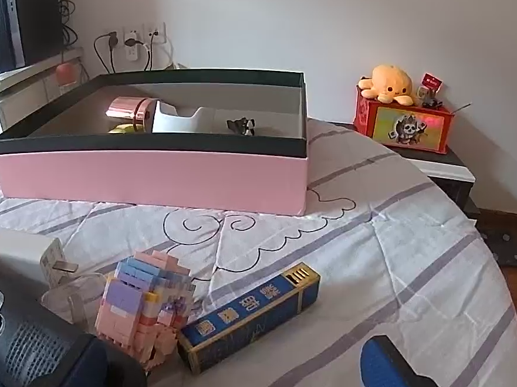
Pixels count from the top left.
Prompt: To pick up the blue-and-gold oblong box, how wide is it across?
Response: 0.021 m.

